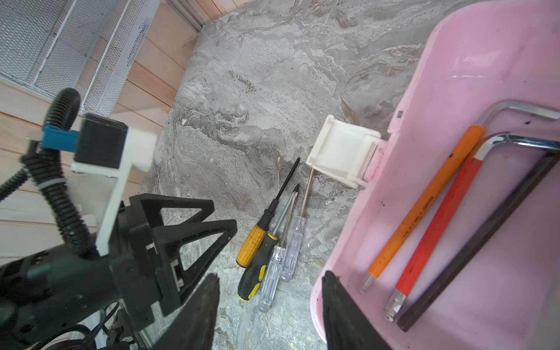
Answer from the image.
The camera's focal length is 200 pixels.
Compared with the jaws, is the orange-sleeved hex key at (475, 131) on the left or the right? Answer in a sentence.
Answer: Aligning the TCP with the orange-sleeved hex key at (475, 131) requires a shift to the right.
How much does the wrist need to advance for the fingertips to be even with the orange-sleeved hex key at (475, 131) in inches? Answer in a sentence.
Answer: Only counting the approach direction, the orange-sleeved hex key at (475, 131) is forward of the fingertip plane by 4.2 in.
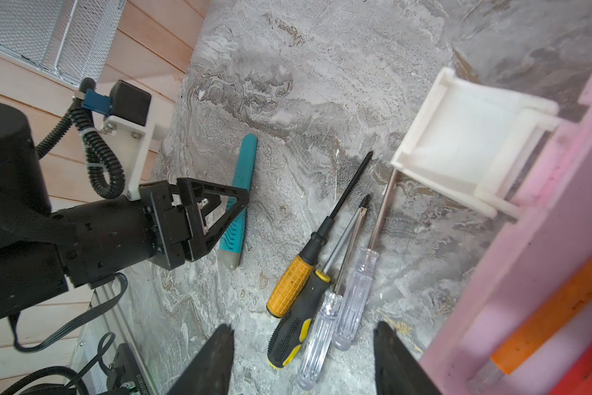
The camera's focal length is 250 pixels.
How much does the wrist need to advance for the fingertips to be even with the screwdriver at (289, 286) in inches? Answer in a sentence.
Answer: Only counting the approach direction, the screwdriver at (289, 286) is forward of the fingertip plane by 4.0 in.
